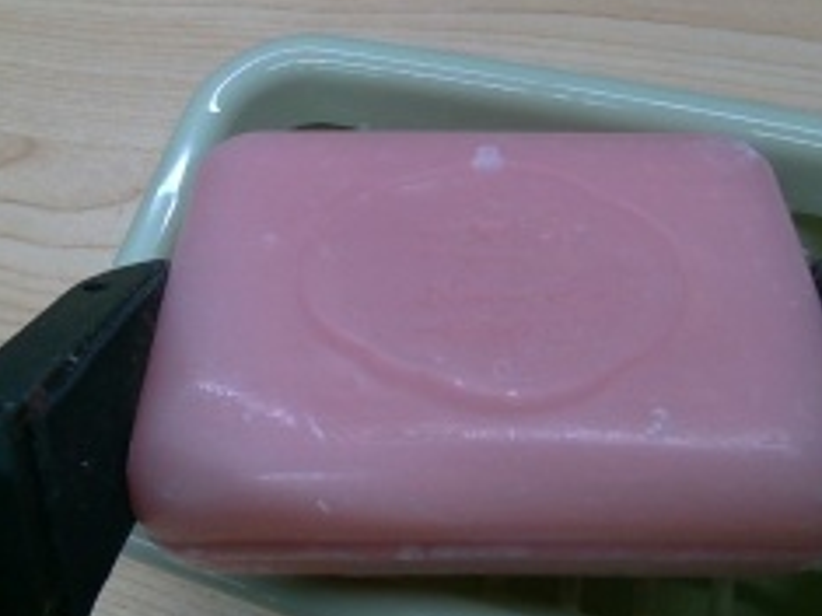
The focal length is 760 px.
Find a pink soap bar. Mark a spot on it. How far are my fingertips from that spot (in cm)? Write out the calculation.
Where the fingertips would meet: pixel (482, 317), depth ≈ 11.2 cm
Pink soap bar: pixel (498, 376), depth ≈ 7.3 cm
Forward = object depth - fingertip depth = 7.3 - 11.2 = -3.9 cm
Right of the fingertips ≈ -0.2 cm
Down from the fingertips ≈ 0.3 cm
Straight-line distance = sqrt(forward^2 + right^2 + down^2) = sqrt((-3.9)^2 + (-0.2)^2 + 0.3^2) = 3.9 cm
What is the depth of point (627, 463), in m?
0.07
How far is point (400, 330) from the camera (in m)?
0.08
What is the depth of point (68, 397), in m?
0.07
